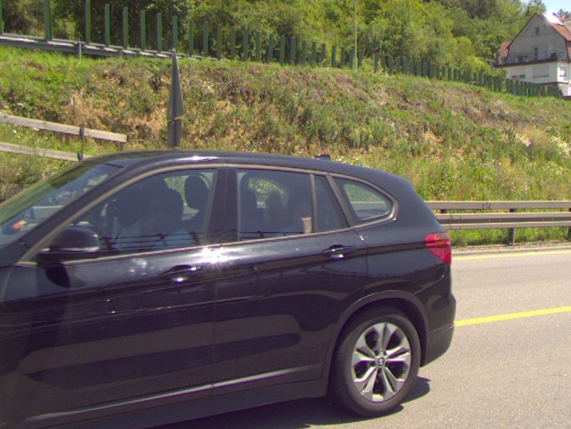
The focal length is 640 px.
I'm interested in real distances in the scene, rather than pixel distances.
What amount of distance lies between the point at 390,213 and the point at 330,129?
608 inches

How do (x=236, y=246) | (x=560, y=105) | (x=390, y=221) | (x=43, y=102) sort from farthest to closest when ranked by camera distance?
(x=560, y=105), (x=43, y=102), (x=390, y=221), (x=236, y=246)

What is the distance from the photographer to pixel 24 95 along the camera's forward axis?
50.4 feet

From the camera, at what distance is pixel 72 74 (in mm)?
16577

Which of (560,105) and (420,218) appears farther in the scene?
(560,105)

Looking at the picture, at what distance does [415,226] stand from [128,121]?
13276 mm

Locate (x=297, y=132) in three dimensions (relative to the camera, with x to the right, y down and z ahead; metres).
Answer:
(0.39, -2.45, 19.62)

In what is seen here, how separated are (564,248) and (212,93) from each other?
10356 mm

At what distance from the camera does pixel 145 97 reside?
55.8ft

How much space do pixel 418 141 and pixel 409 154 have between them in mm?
2656

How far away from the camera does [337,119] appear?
2062 cm

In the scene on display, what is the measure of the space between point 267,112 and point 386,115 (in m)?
5.44

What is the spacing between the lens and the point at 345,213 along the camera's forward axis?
3.98 metres

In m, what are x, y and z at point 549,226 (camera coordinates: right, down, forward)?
(6.23, 0.26, 14.94)

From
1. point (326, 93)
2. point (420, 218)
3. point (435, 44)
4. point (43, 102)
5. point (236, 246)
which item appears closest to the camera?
point (236, 246)

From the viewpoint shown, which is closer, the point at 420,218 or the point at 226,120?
the point at 420,218

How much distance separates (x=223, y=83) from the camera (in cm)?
1902

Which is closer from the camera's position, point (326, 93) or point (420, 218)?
point (420, 218)

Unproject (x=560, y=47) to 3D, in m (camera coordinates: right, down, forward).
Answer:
(34.44, -20.06, 78.05)

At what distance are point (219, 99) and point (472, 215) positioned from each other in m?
15.0

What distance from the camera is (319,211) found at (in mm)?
4362

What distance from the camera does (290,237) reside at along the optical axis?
13.7 ft

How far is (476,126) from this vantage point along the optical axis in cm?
2568
